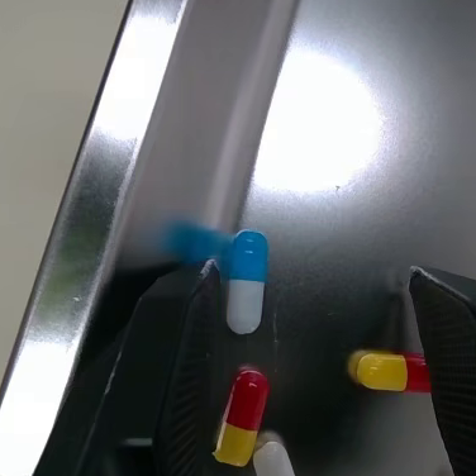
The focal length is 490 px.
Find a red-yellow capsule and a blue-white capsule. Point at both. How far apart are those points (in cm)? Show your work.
Red-yellow capsule: at (238, 415), depth: about 9.7 cm
Blue-white capsule: at (243, 279), depth: about 10.1 cm
Offset in the image plane: about 2.7 cm
Depth offset = 10.1 - 9.7 = 0.4 cm
Total distance = sqrt(offset in the image plane^2 + depth offset^2) = sqrt(2.7^2 + 0.4^2) = 2.7 cm
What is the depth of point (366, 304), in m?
0.111
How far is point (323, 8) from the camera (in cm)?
11.8
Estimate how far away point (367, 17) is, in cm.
12.0
